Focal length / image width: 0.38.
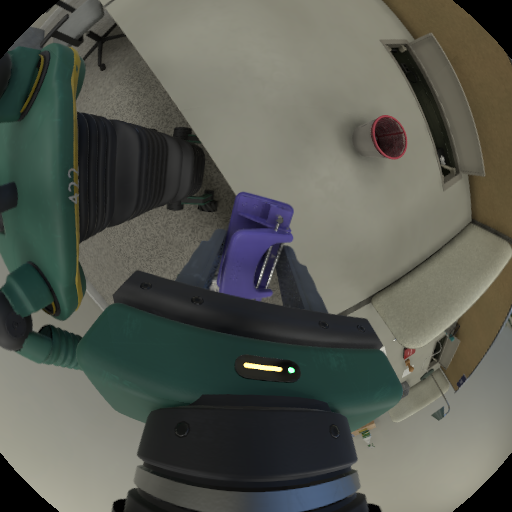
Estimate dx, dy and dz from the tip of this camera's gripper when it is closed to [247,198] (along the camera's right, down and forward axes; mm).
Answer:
(-3, -42, -27)

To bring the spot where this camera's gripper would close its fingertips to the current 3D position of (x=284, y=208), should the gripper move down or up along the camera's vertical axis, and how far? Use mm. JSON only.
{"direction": "up", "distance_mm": 33}

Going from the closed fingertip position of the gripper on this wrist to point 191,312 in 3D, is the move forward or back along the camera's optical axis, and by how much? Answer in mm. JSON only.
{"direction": "back", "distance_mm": 125}

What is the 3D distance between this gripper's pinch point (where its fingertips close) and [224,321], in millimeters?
128

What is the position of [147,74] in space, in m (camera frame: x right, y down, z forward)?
(-0.714, -1.194, 0.730)

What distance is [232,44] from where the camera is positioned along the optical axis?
243 millimetres

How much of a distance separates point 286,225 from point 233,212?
4.8 cm

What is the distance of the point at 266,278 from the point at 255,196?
0.081m

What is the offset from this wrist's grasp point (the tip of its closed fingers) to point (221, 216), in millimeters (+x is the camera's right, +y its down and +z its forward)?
(-210, -237, 988)

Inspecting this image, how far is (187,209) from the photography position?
1149mm

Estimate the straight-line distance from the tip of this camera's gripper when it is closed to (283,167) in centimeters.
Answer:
26.8

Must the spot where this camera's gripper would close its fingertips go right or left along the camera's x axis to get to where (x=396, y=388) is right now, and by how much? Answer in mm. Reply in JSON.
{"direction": "right", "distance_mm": 53}

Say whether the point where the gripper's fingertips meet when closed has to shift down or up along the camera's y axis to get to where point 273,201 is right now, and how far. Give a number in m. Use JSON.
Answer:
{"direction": "up", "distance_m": 0.040}

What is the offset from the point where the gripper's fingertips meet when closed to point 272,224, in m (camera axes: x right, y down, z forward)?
(0.017, -0.018, -0.032)

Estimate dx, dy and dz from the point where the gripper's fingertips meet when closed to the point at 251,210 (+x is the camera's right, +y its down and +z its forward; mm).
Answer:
(0, -32, -22)

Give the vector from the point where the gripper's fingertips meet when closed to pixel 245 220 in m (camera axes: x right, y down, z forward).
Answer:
(-0.006, -0.024, -0.017)

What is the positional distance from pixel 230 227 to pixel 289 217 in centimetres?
5.4

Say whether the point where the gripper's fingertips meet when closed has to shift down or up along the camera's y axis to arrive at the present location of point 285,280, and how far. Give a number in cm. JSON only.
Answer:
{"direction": "down", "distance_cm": 2.5}

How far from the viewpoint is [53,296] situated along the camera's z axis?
0.712ft

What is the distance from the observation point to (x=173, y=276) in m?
1.354
